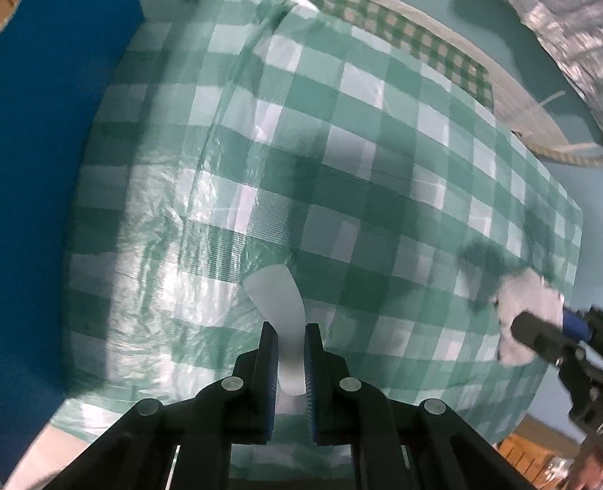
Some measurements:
Prompt: Give an estimate of the distance between pixel [491, 423] and pixel [431, 285].
A. 47.1 centimetres
B. 83.9 centimetres
C. 26.5 centimetres
Response: C

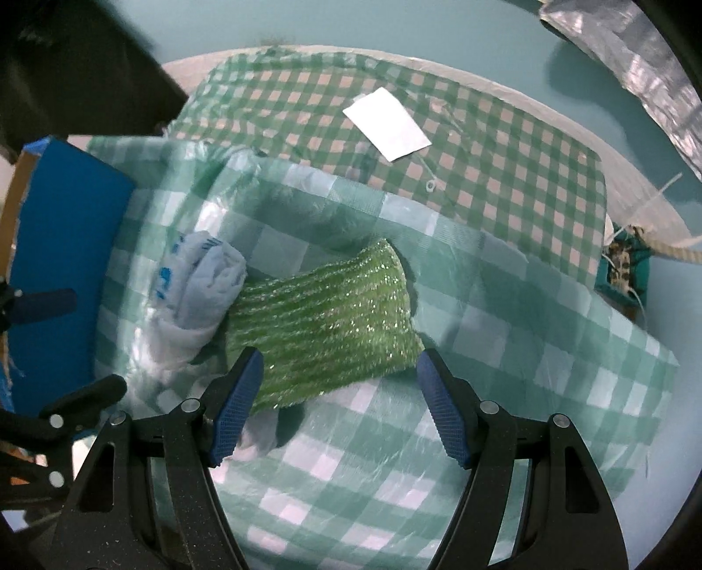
Prompt: Give an estimate of the distance between pixel [182, 417] and pixel [263, 238].
A. 12.7 centimetres
B. 7.4 centimetres
Response: A

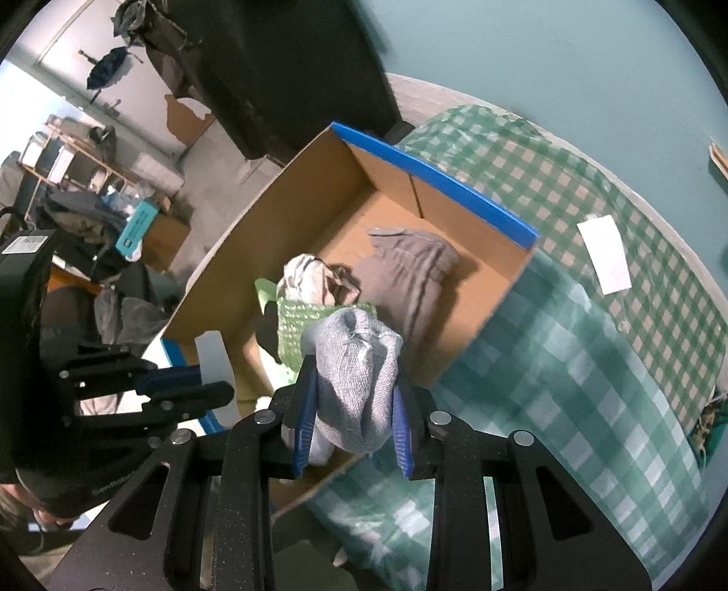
Prompt: Give an estimate of the distance between pixel [307, 299] and pixel [186, 396].
A. 15.2 centimetres
B. 7.8 centimetres
Response: A

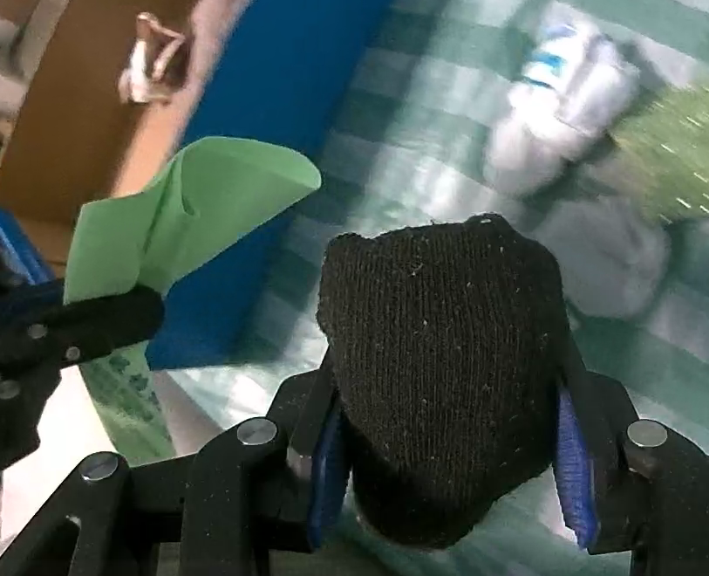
Prompt: Give an estimate of the distance between pixel [418, 328] and pixel [183, 491].
A. 9.5 centimetres
B. 5.1 centimetres
C. 2.7 centimetres
Response: B

